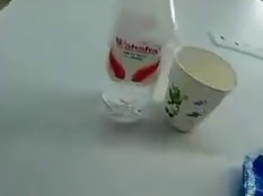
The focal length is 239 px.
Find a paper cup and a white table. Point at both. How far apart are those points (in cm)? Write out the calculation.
Paper cup: pixel (195, 87), depth: about 22.1 cm
White table: pixel (41, 155), depth: about 21.2 cm
Offset across the image: about 16.4 cm
Depth offset = 22.1 - 21.2 = 0.9 cm
Distance = sqrt(offset across the image^2 + depth offset^2) = sqrt(16.4^2 + 0.9^2) = 16.4 cm
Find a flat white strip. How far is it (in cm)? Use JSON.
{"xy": [258, 54], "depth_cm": 48.5}
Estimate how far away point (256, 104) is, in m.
0.360
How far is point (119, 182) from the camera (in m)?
0.219
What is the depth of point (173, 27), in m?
0.188
